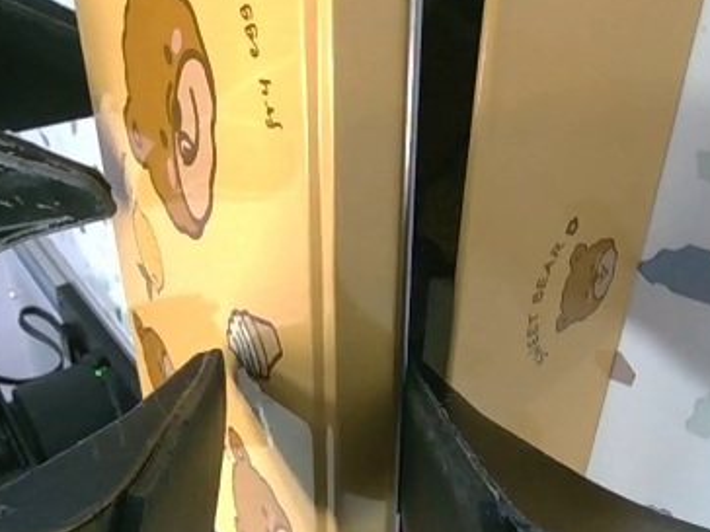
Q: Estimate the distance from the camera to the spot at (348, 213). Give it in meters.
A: approximately 0.110 m
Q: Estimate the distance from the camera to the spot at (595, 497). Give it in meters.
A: approximately 0.079 m
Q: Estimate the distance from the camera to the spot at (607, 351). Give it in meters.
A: approximately 0.164 m
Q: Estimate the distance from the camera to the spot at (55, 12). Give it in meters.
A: approximately 0.196 m
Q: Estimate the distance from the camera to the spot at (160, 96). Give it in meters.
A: approximately 0.147 m
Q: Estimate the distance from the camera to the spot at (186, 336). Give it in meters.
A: approximately 0.172 m
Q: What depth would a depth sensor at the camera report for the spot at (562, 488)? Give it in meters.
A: approximately 0.083 m
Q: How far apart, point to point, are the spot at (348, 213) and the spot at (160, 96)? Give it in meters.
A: approximately 0.058 m
